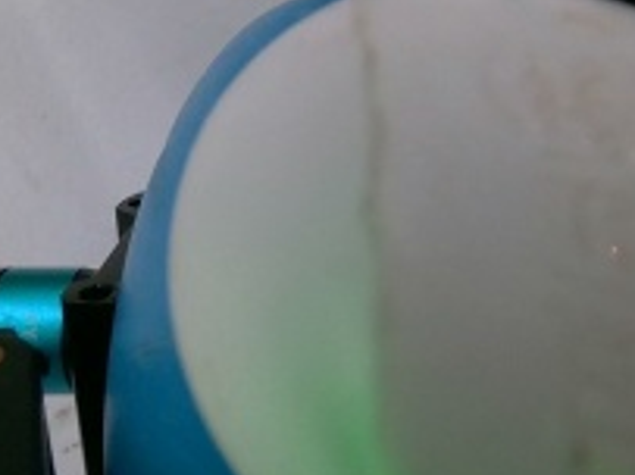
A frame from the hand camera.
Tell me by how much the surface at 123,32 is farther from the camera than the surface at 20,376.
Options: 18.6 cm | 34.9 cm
18.6 cm

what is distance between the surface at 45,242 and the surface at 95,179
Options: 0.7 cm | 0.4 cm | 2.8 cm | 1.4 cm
2.8 cm

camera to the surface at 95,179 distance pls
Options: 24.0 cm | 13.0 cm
24.0 cm

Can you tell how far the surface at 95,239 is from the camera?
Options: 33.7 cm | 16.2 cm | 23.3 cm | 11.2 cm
23.3 cm

